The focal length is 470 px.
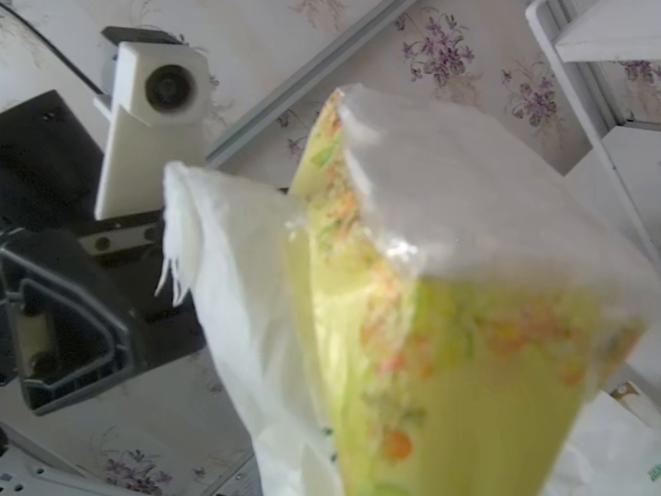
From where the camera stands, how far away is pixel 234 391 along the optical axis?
106 millimetres

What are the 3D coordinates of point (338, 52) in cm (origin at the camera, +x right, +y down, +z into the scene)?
(1.5, -26.5, 67.2)

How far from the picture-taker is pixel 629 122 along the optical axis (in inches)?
29.32

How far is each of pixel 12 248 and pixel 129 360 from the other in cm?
6.4

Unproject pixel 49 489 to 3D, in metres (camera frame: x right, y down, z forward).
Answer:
(-0.236, 0.194, 0.501)

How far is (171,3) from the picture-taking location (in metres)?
0.663

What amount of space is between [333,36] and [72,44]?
0.334m

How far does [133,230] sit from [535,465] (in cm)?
21.2

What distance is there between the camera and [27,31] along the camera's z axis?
2.157ft

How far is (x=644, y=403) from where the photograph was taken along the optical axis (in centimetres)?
35.9

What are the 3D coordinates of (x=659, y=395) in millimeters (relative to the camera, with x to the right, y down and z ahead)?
(311, 132, 401)

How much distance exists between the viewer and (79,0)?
652mm

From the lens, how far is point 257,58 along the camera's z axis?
0.696m

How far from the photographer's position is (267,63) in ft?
2.291

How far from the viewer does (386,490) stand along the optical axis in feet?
0.210
